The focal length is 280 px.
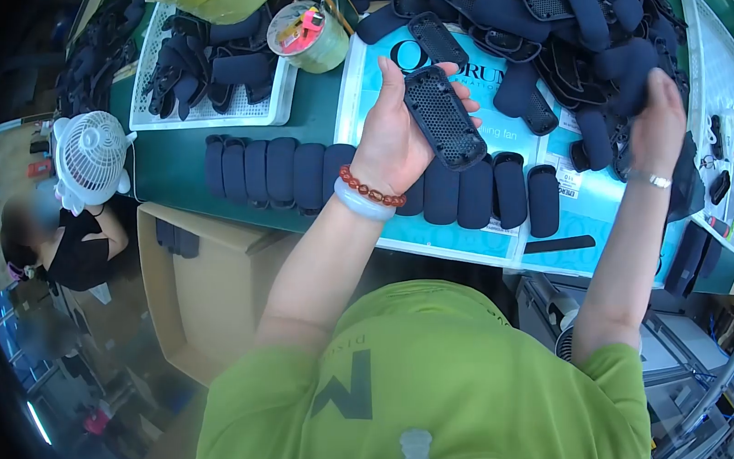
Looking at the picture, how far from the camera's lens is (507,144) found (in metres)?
0.382

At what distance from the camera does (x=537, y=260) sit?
0.429 metres

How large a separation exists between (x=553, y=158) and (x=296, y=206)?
43.7 centimetres

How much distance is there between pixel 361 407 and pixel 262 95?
0.435 m

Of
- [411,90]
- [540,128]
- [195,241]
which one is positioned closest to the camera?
[411,90]

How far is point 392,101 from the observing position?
0.227m

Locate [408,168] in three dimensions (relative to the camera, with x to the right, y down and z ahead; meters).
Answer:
(0.039, -0.058, 0.260)

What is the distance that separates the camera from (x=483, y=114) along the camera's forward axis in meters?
0.379

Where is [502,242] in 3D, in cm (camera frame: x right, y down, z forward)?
(22.7, 2.2, 43.4)

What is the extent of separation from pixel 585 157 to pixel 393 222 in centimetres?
34.6

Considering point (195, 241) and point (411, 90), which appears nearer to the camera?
point (411, 90)

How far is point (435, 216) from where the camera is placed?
428mm

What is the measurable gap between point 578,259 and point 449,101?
0.386 metres

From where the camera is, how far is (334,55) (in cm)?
32.9

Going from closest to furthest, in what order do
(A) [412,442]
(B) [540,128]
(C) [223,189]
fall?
(A) [412,442] → (B) [540,128] → (C) [223,189]

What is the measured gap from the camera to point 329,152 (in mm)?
432

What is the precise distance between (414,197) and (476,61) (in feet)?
0.799

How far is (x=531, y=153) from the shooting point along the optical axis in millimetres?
377

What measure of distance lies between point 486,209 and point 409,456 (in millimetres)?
358

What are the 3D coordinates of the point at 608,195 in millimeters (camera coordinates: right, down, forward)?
(437, -63, 366)

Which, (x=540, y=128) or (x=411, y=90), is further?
(x=540, y=128)

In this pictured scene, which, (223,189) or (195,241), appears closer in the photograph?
(223,189)

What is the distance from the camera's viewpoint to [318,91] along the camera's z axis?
41.9 centimetres
